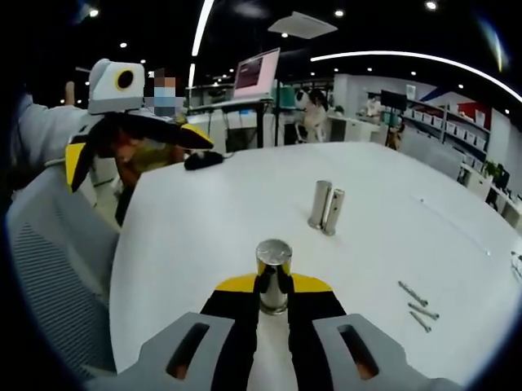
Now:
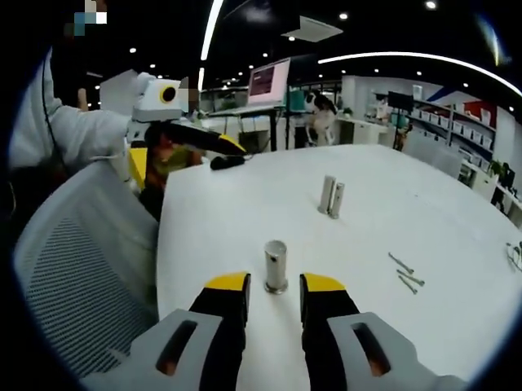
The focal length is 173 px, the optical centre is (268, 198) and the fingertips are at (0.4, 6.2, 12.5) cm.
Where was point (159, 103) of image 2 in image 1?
[114, 91]
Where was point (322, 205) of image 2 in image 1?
[314, 218]
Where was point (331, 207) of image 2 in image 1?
[325, 220]
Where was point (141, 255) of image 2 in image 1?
[95, 270]
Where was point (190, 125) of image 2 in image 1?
[150, 116]
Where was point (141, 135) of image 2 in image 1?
[87, 129]
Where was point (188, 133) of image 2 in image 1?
[148, 125]
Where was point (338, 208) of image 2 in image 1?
[335, 221]
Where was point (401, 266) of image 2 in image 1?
[413, 298]
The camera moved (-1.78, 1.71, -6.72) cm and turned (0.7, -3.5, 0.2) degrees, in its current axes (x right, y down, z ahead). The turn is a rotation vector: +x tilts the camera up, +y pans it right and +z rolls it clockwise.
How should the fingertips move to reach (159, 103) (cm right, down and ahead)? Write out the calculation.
In image 1: (114, 91)
Lens distortion: too large to triangulate
Estimated depth ≈ 17.4 cm
Right of the camera ≈ -14.9 cm
Down from the camera ≈ -12.9 cm
From the fingertips = (right, down, depth) − fingertips = (-14.9, -12.9, 17.4) − (0.4, 6.2, 12.5) = (-15.3, -19.1, 4.9) cm
If I closed now, would that point be between the fingertips? no
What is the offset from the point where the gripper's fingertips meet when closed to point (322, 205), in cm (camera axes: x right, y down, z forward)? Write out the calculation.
In image 1: (314, 218)
Lens distortion: small
Without the rotation = (314, 218) rotated by (-0.7, 3.5, -0.2) degrees = (326, 220)
Shift in y = 220 − 205 = 15 px
Pixels from centre = 220 − 198 = 22 px
Depth = (focal length × move down − pixels from centre × move ahead) ÷ shift = (173 × 1.71 − 22 × (-6.72)) ÷ 15 = (295.83 − (-147.84)) ÷ 15 = 443.67 ÷ 15 = 29.6 cm
Right of the camera ≈ 9.5 cm
Down from the camera ≈ 1.3 cm
From the fingertips = (right, down, depth) − fingertips = (9.5, 1.3, 29.6) − (0.4, 6.2, 12.5) = (9.1, -4.9, 17.1) cm
If I closed now, would that point be between the fingertips? no
